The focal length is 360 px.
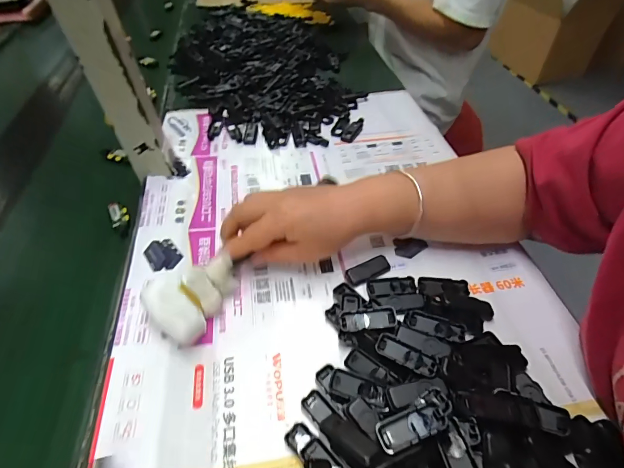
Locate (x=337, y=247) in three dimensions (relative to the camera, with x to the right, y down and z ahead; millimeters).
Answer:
(24, 12, 335)

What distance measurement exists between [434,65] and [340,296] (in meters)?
0.721

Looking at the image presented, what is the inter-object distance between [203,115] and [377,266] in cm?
38.0

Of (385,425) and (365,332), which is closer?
(385,425)

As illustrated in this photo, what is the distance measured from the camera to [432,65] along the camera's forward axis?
2.723ft

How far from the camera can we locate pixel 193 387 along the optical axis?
281 mm

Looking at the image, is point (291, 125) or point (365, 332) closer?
point (365, 332)

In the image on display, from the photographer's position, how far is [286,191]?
345mm

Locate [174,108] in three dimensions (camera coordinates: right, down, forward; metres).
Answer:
(-0.217, -0.198, 0.565)

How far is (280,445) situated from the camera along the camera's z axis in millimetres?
254

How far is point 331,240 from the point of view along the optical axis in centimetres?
32.8

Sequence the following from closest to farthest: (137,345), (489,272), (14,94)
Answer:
(137,345) < (489,272) < (14,94)

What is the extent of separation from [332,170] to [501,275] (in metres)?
0.230

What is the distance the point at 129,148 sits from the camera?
40.5 centimetres

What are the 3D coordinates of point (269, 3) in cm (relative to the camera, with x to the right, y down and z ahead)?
(-11.0, -59.8, 92.7)

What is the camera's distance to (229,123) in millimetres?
533

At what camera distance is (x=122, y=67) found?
1.114ft

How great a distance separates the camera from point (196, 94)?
1.919ft

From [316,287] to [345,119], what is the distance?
0.298 m

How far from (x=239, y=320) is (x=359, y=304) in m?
0.108

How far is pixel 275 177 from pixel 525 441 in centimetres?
35.6

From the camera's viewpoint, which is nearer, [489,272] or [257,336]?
[257,336]

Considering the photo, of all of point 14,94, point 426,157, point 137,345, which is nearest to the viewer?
point 137,345
